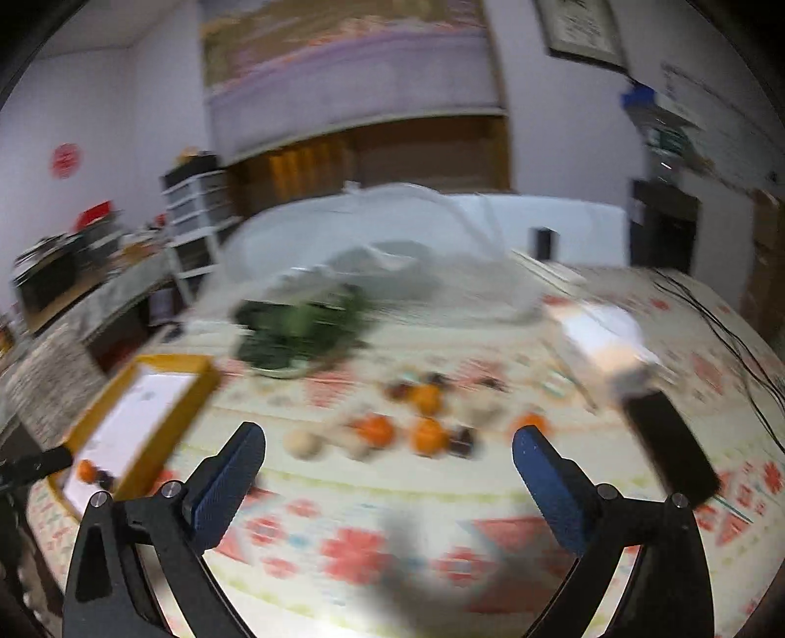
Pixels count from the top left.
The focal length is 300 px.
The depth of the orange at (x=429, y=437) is 25.7 cm.
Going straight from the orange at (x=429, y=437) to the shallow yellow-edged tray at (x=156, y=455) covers 31.4 cm.
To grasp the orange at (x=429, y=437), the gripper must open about 3.4 cm.
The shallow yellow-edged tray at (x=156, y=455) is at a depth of 25.9 cm.
